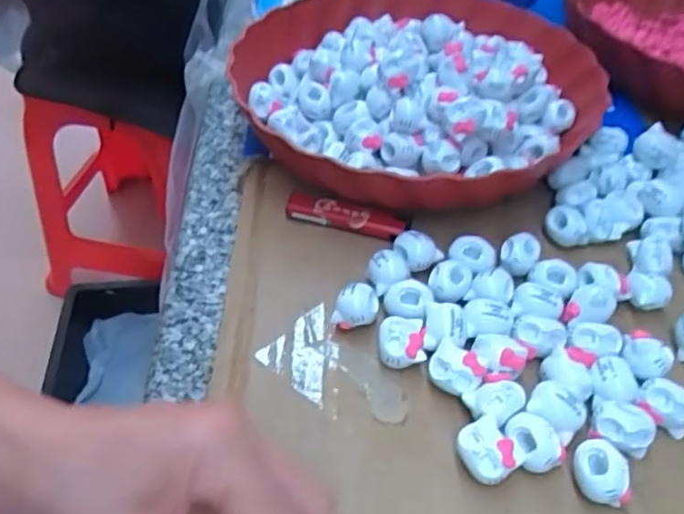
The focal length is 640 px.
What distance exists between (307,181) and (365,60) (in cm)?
10.1

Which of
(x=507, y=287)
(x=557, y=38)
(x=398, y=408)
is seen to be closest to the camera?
(x=398, y=408)

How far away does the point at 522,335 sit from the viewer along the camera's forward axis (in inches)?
12.61

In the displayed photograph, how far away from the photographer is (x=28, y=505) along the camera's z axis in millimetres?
197

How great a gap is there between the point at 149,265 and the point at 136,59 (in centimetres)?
39.9

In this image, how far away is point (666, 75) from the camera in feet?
1.49

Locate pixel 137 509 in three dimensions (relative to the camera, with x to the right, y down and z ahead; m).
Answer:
(-0.063, 0.078, 0.195)

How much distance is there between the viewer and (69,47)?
0.87 m

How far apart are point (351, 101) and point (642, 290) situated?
0.20 metres

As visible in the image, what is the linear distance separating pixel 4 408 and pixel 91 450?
0.04m

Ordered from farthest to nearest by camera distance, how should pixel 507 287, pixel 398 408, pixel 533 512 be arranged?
1. pixel 507 287
2. pixel 398 408
3. pixel 533 512

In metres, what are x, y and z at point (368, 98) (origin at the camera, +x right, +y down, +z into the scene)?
(0.017, -0.101, 0.412)

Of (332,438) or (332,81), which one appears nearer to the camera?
(332,438)

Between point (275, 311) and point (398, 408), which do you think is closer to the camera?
point (398, 408)

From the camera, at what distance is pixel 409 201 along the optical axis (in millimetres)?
372

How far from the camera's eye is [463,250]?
14.06 inches

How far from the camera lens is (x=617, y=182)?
40.0 cm

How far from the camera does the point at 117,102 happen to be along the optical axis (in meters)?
0.92

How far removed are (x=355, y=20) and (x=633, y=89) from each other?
21.4 cm

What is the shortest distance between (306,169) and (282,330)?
3.80 inches

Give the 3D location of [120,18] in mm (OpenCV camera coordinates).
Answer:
(-281, -302, 817)

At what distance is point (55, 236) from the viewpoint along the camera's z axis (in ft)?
3.79

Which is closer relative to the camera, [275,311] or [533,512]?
[533,512]
